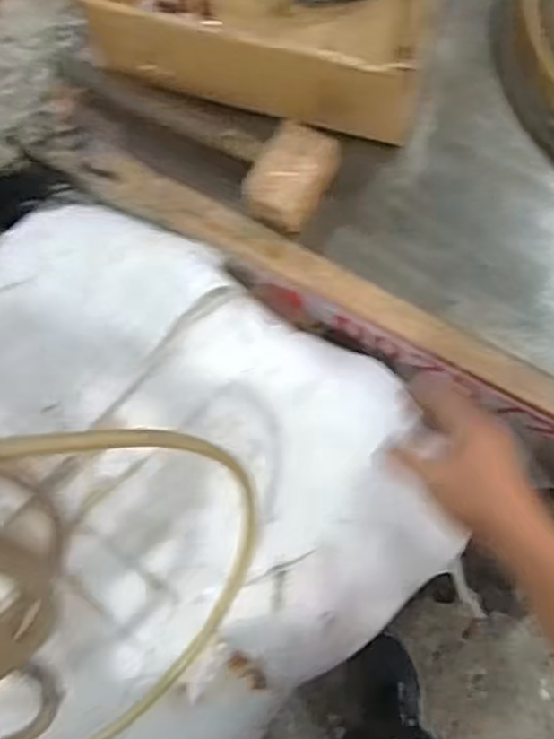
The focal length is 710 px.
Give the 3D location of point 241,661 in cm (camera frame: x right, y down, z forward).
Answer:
(-2.7, 25.0, 60.1)

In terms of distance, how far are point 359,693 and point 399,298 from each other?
2.650 ft

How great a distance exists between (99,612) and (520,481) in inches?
14.67

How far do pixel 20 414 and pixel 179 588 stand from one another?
8.31 inches

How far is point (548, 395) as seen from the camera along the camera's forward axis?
63.0 cm

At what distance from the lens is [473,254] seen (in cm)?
66.9

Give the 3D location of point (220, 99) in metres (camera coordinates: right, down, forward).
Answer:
(-0.049, -0.257, 0.717)

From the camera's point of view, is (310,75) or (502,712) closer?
(310,75)

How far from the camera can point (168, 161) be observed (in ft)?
2.44

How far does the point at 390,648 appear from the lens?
119.3 cm

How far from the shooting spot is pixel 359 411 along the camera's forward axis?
0.64 metres

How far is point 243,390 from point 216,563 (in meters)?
0.15

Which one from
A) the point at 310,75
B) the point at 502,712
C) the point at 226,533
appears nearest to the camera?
the point at 226,533

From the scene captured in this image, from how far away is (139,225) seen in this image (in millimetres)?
715

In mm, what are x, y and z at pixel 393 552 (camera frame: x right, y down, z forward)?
(105, 164, 615)

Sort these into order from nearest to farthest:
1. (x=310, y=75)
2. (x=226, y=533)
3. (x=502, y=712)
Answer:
(x=226, y=533) < (x=310, y=75) < (x=502, y=712)

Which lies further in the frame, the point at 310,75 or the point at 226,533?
the point at 310,75

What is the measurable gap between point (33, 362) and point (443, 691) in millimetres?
906

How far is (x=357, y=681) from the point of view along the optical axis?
119.7cm

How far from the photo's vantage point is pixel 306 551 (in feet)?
2.01

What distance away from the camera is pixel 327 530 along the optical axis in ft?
2.03

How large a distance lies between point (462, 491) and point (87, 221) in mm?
458
